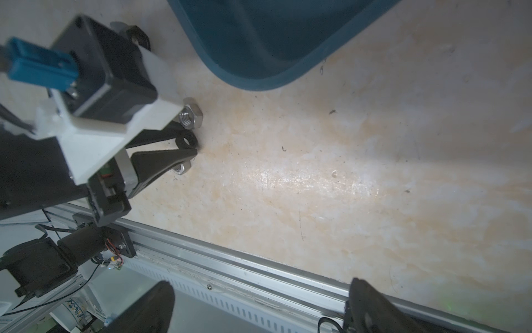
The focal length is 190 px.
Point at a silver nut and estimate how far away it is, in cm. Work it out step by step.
Position in the image: (191, 115)
Edges: (186, 128), (196, 102)
Apparent span = sqrt((196 - 186)**2 + (128 - 102)**2) = 28 px
Real span ~ 2.9 cm
Depth = focal length * real span / apparent span = 190 * 2.9 / 28 = 19.7 cm
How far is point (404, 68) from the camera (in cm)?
12.3
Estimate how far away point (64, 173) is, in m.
0.122
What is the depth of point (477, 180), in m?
0.128
